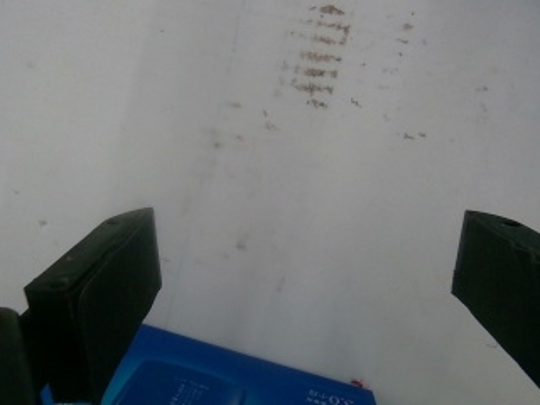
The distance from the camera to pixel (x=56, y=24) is 267 mm.
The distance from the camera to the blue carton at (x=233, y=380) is 236 mm.
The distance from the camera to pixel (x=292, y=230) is 263 mm.
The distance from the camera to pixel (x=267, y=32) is 258 mm.
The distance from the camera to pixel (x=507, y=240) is 73 mm.
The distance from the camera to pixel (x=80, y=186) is 271 mm.
